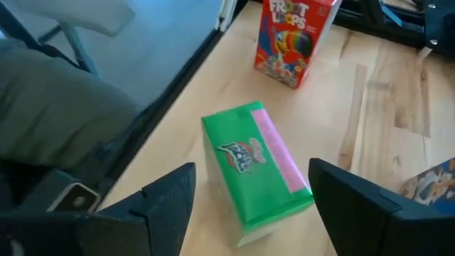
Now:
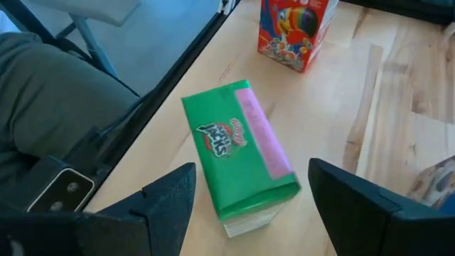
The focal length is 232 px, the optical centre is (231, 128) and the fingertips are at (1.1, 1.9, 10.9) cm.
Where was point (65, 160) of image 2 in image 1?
[73, 174]
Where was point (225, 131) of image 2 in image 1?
[246, 150]
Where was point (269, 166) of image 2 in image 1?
[287, 181]
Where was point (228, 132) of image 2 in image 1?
[248, 150]
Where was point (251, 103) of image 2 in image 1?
[266, 124]
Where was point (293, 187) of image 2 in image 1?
[309, 199]
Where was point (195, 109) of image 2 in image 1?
[215, 129]
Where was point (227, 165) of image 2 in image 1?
[250, 180]
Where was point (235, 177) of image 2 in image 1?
[258, 191]
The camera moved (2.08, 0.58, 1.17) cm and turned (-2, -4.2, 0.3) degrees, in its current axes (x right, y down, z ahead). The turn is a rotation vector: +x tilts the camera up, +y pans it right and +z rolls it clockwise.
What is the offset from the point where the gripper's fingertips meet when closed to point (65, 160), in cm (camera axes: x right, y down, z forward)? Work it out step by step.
In image 1: (73, 174)
Lens distortion: small
Without the rotation = (73, 174) rotated by (2, 4.2, -0.3) degrees = (98, 165)
Disparity in x = 98 − 65 = 33 px
Pixels from centre = 98 − 231 = -133 px
Depth = (focal length × move right − pixels from centre × move ahead) ÷ disparity = (232 × 2.08 − (-133) × 1.17) ÷ 33 = (482.56 − (-155.61)) ÷ 33 = 638.17 ÷ 33 = 19.3 cm
Right of the camera ≈ -14.0 cm
Down from the camera ≈ 2.7 cm
From the fingertips = (right, down, depth) − fingertips = (-14.0, 2.7, 19.3) − (1.1, 1.9, 10.9) = (-15.1, 0.8, 8.4) cm
Between the fingers? no
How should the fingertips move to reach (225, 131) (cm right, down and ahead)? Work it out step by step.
In image 1: (246, 150)
Lens distortion: small
Without the rotation = (246, 150) rotated by (2, 4.2, -0.3) degrees = (263, 142)
Disparity in x = 263 − 225 = 38 px
Pixels from centre = 263 − 231 = 32 px
Depth = (focal length × move right − pixels from centre × move ahead) ÷ disparity = (232 × 2.08 − 32 × 1.17) ÷ 38 = (482.56 − 37.44) ÷ 38 = 445.12 ÷ 38 = 11.7 cm
Right of the camera = (x − centre x) × depth ÷ focal length = (225 − 231) × 11.7 ÷ 232 = -0.3 cm
Down from the camera = (y − centre y) × depth ÷ focal length = (131 − 128) × 11.7 ÷ 232 = 0.2 cm
From the fingertips = (right, down, depth) − fingertips = (-0.3, 0.2, 11.7) − (1.1, 1.9, 10.9) = (-1.4, -1.7, 0.8) cm
Between the fingers? maybe
